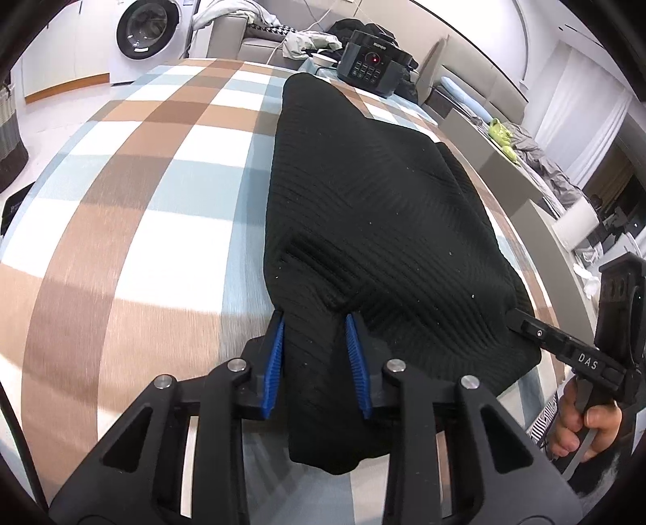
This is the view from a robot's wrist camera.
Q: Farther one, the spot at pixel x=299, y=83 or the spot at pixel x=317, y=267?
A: the spot at pixel x=299, y=83
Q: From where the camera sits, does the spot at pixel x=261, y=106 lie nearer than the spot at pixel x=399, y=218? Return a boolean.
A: false
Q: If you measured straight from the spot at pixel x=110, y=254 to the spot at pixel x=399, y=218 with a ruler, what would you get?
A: 20.1 cm
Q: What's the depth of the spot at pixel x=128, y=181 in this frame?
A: 17.0 cm
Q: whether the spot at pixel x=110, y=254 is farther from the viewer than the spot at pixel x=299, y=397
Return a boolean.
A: true
